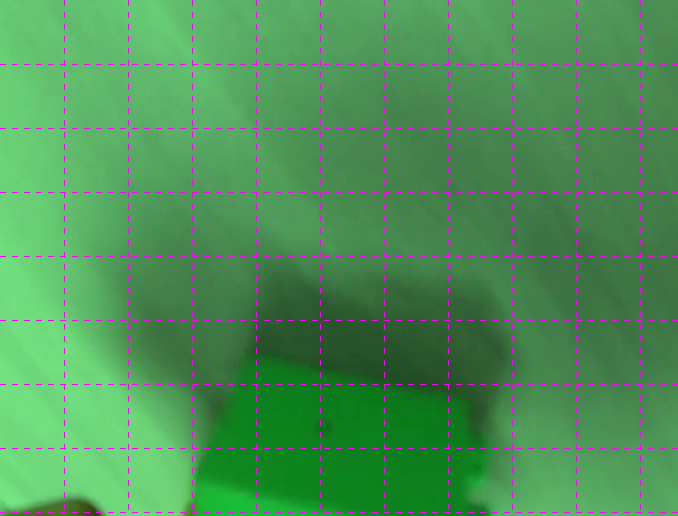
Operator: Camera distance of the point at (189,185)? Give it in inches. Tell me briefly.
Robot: Somewhere near 4.0 inches.
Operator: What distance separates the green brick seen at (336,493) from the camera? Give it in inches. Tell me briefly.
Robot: The camera is 3.5 inches from the green brick seen at (336,493).
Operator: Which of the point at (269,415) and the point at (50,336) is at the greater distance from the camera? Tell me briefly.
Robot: The point at (50,336) is deeper.
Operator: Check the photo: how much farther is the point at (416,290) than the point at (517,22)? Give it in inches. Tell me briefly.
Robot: Depth difference is 0.8 inches.
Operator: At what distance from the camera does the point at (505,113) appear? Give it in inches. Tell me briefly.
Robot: 3.4 inches or so.
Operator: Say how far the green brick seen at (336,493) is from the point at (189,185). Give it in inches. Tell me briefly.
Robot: They're about 2.0 inches apart.
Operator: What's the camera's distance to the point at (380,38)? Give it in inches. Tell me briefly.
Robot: Around 3.4 inches.
